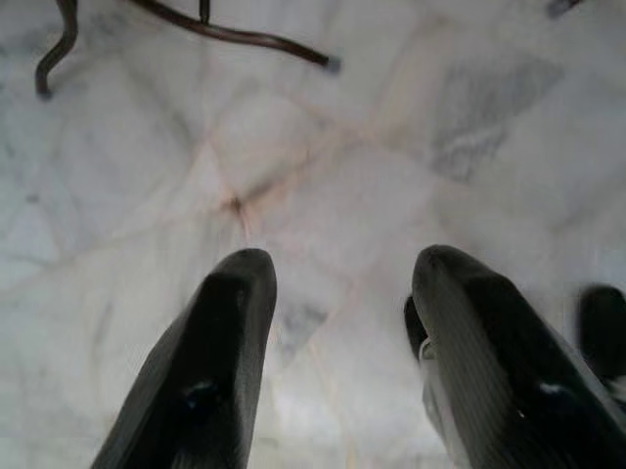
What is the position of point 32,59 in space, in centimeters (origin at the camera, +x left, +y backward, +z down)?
(65.1, -91.4, -41.0)

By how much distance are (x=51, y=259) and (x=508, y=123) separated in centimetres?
94.6

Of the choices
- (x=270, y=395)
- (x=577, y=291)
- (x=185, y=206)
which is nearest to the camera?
(x=577, y=291)

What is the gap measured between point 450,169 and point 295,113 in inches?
11.96

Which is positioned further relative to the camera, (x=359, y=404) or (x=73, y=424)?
(x=73, y=424)

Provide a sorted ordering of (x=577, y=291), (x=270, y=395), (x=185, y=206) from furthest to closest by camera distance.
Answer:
(x=185, y=206)
(x=270, y=395)
(x=577, y=291)

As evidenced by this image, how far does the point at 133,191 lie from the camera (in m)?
0.829

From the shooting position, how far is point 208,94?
81.9 cm

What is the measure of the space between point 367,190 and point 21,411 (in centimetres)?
84.8

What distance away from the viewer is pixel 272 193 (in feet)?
2.419

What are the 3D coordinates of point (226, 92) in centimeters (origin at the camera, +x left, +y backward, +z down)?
(18.0, -81.0, -29.4)

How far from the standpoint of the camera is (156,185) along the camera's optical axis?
0.817 meters

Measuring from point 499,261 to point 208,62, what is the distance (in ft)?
2.257

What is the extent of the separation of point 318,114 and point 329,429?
55.8 cm

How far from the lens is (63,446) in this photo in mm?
800

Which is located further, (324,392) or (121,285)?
(121,285)

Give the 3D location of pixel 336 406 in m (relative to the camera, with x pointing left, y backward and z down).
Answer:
(-0.038, -0.664, 0.287)

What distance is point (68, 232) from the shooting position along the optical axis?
33.48 inches

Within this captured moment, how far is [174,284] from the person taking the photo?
76.8 centimetres

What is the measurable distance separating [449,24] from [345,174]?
0.358 metres

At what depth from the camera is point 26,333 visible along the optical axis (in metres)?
0.846

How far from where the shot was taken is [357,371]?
0.663m
